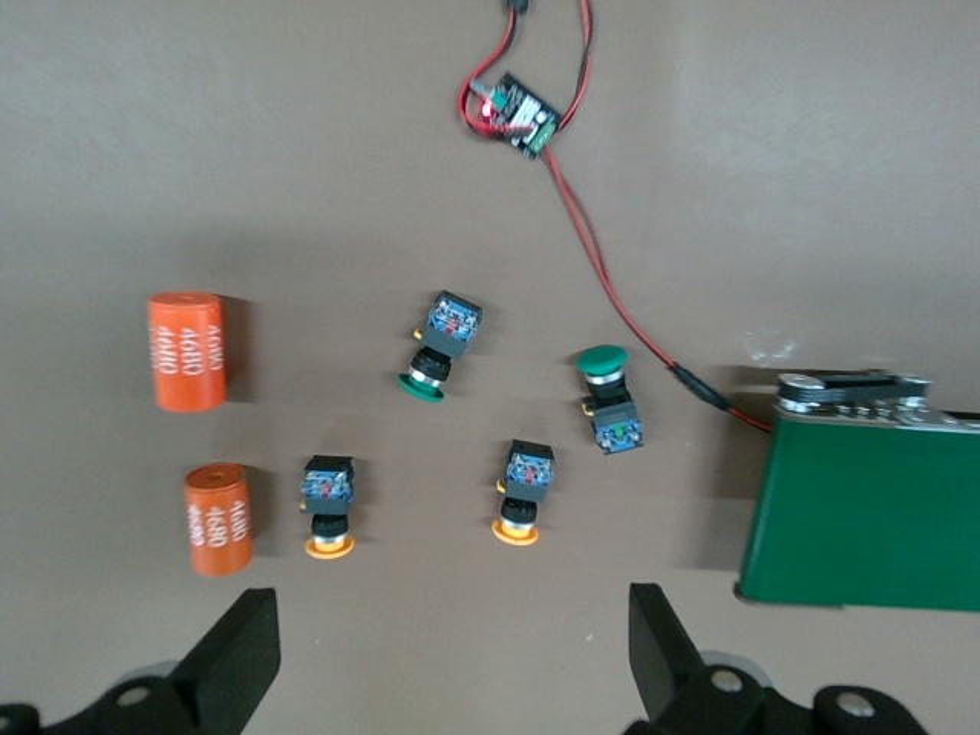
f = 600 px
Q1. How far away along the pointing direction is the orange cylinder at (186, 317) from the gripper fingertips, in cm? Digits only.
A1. 25.2

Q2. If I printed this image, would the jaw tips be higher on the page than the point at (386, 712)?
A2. yes

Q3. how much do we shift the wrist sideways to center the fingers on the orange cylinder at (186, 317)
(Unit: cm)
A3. left 20.4

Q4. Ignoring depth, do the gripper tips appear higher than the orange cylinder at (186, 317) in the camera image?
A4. no

